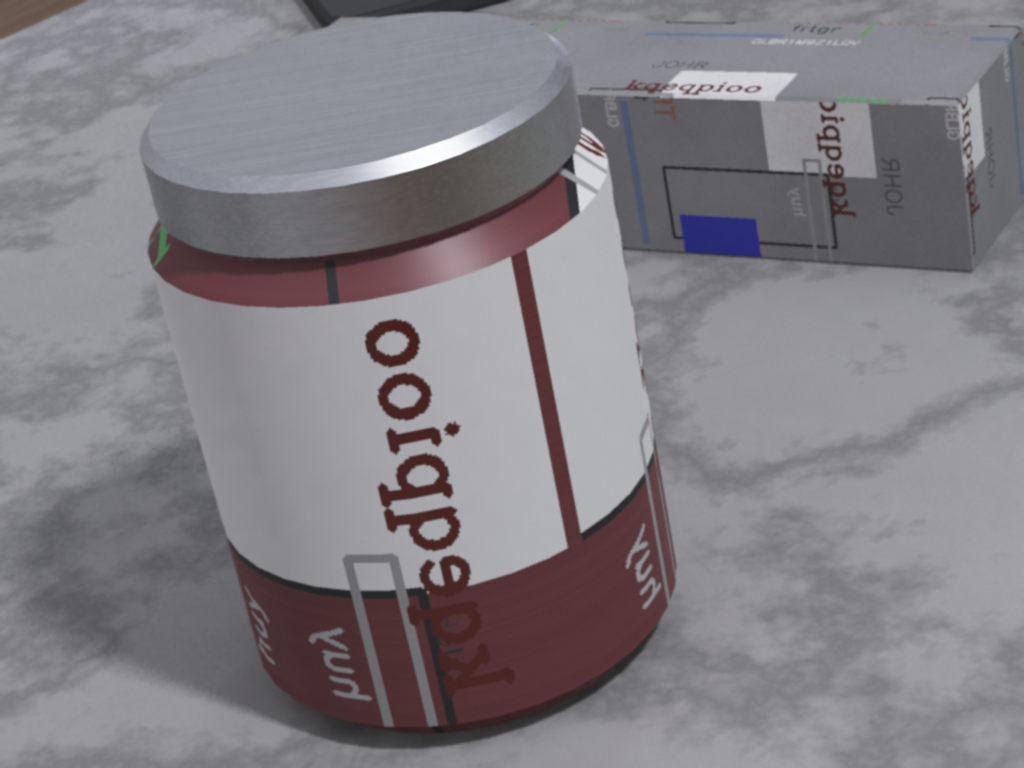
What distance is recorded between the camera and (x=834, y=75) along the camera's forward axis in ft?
1.714

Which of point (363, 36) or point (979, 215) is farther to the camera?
point (979, 215)

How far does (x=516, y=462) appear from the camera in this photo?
0.371 metres

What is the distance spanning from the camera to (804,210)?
0.528 metres

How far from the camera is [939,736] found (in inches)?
14.72

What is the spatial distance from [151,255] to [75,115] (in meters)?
0.349

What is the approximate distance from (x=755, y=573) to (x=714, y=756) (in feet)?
0.177

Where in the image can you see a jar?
(413, 367)

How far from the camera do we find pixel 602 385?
0.380 meters

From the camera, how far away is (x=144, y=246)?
0.614 metres

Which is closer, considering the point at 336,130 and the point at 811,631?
the point at 336,130

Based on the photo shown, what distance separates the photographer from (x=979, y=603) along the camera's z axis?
0.404m

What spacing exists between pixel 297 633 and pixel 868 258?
0.631 feet

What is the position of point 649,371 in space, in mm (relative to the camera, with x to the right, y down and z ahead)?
(30, -3, 502)

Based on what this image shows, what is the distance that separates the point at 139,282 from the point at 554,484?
0.244 metres

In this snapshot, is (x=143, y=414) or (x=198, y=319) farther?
(x=143, y=414)

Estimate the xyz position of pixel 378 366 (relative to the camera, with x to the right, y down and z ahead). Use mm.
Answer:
(-21, -3, 358)

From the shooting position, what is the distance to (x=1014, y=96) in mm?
529
